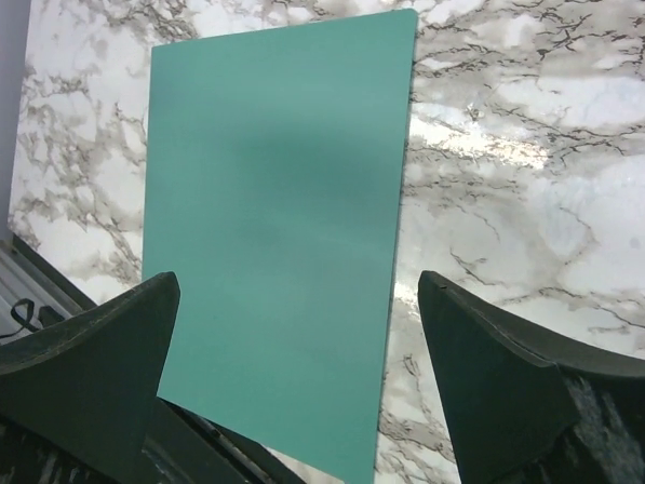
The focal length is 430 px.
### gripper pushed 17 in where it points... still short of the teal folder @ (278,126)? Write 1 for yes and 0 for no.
0

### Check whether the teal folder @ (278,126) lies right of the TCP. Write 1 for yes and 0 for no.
0

